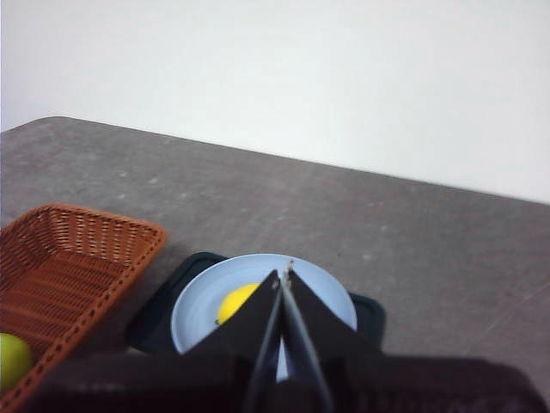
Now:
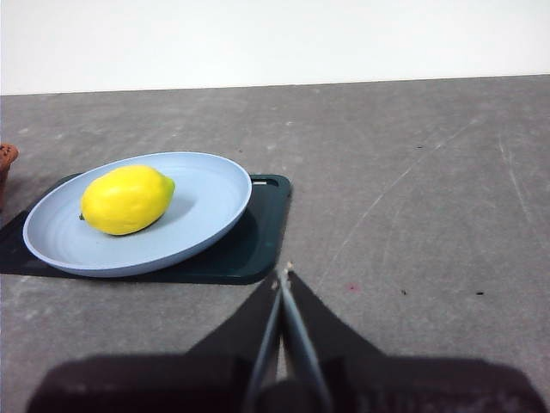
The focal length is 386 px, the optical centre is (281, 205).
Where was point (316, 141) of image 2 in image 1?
[410, 260]
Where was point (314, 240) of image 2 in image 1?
hidden
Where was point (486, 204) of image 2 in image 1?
out of view
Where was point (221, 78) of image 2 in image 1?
[323, 155]
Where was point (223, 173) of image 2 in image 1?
[329, 292]
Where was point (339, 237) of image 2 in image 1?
hidden
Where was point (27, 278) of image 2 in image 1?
hidden
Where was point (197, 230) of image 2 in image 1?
hidden
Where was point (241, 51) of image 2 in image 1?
[348, 137]
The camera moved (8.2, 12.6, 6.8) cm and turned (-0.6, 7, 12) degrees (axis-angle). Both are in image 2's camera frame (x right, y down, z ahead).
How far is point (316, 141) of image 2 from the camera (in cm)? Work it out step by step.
Match in image 1: (410, 260)
Lens distortion: small
Corrected for the turn = (410, 260) rotated by (0.6, -7, -12) degrees = (367, 232)
Disparity in y = 232 - 141 = 91 px
Pixels from centre = 232 - 205 = 27 px
Depth = (focal length * move down - pixels from centre * move ahead) / disparity = (386 * 12.6 - 27 * 6.8) / 91 = (4863.6 - 183.6) / 91 = 4680 / 91 = 51.4 cm
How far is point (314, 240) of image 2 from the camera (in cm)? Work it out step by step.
Match in image 1: hidden, so can't triangulate
Estimated depth: about 34.0 cm
